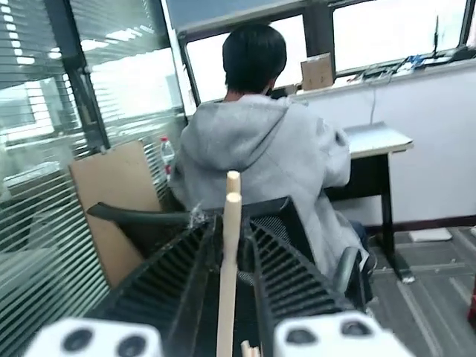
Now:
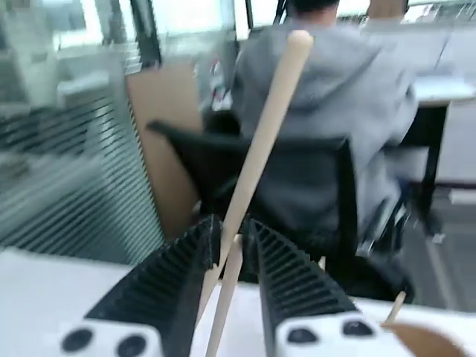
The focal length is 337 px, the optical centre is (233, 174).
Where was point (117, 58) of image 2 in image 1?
[66, 147]
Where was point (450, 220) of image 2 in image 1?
[416, 262]
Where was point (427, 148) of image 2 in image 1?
[379, 196]
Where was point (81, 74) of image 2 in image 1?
[29, 166]
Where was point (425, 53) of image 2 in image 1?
[358, 111]
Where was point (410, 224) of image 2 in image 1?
[378, 272]
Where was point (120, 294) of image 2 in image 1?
on the gripper
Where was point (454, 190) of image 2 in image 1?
[413, 232]
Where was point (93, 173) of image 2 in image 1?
[41, 269]
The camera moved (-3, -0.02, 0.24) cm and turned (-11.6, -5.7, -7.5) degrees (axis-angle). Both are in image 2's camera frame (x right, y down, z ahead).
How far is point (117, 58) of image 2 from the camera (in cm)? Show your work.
Match in image 1: (66, 147)
Lens distortion: small
Corrected for the turn = (66, 147) rotated by (11.6, 5.7, 7.5) degrees = (109, 59)
Disparity in x = 109 − 117 = -8 px, too small to triangulate
Estimated depth ≈ 108.4 cm
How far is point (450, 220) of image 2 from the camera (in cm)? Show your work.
Match in image 1: (416, 262)
Lens distortion: small
Corrected for the turn = (416, 262) rotated by (11.6, 5.7, 7.5) degrees = (444, 221)
Disparity in x = 444 − 450 = -6 px, too small to triangulate
Estimated depth ≈ 184.6 cm
